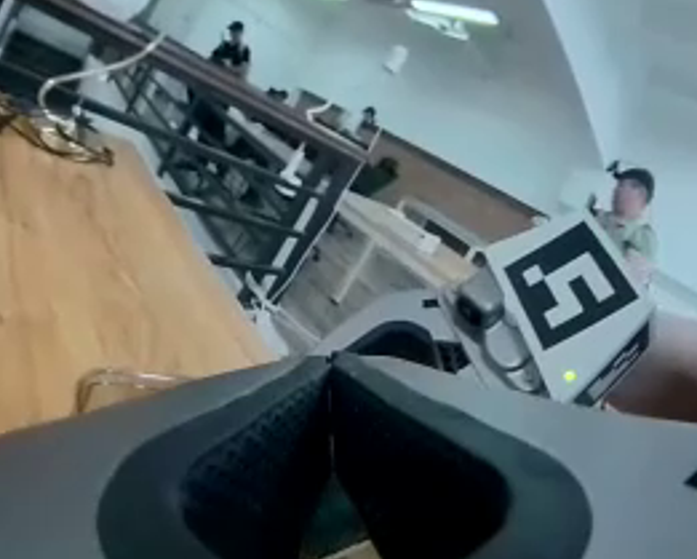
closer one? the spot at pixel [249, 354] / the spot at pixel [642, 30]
The spot at pixel [249, 354] is closer.
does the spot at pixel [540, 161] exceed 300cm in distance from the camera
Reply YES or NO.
YES
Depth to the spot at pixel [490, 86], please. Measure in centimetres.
About 456cm.
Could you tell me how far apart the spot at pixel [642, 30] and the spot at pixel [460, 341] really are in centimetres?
Straight line: 439cm.
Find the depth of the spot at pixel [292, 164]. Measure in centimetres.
It's about 144cm away.
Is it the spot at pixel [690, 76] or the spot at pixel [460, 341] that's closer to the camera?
The spot at pixel [460, 341] is closest.
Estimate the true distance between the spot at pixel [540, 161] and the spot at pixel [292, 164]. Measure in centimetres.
Estimated: 385cm.
